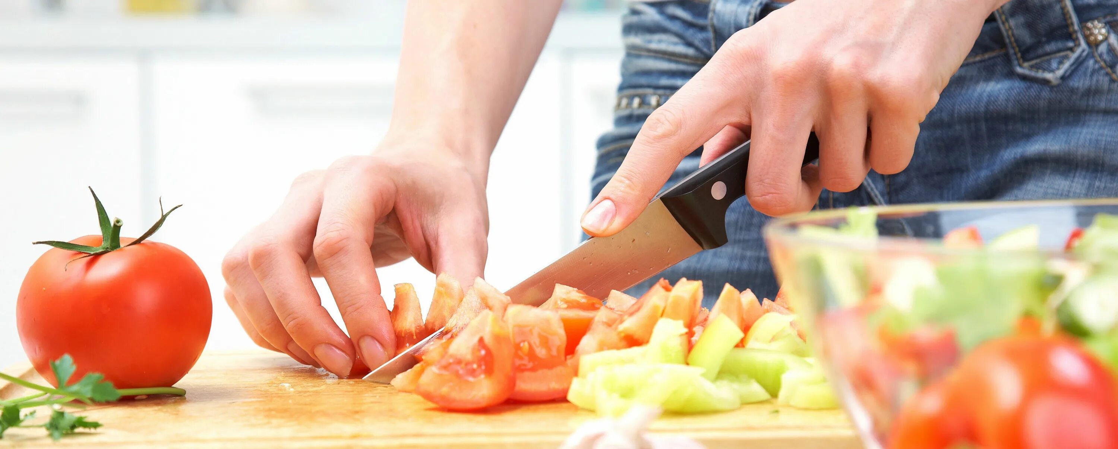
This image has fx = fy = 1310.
Please tell me the depth of the sliced tomato wedge at (472, 367) as seen from the camera. Reply in plain English. Roughly 48.3 centimeters.
Measure how far the whole red tomato at (116, 310) and the sliced tomato wedge at (472, 367) are from each other. Reply in plain English. Looks like 13.8 centimeters.
Camera-to-kitchen knife at (636, 243) range? Reply in plain English. 57.0 centimeters from the camera.
To pick up the whole red tomato at (116, 310), how wide is it across? Reply in plain English. My estimate is 7.5 centimeters.
Edge to edge, how wide is the sliced tomato wedge at (472, 367)? Reply in plain English. I'd put it at 3.8 centimeters.
